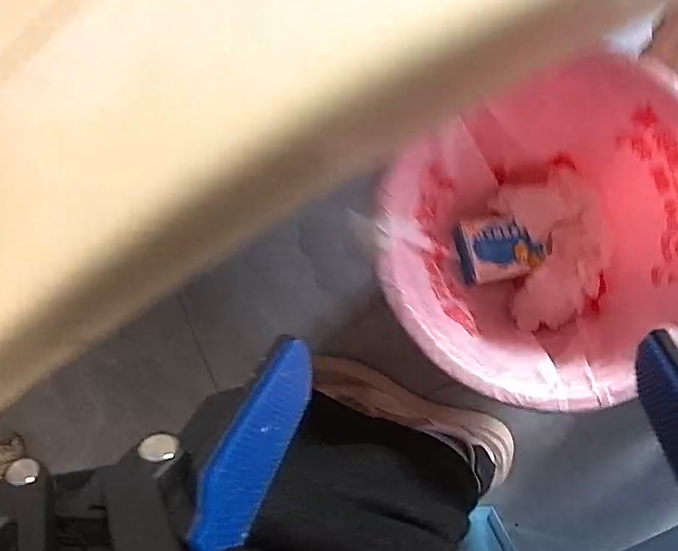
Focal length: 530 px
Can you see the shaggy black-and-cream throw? no
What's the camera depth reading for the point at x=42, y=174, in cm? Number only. 19.7
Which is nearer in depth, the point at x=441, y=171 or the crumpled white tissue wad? point at x=441, y=171
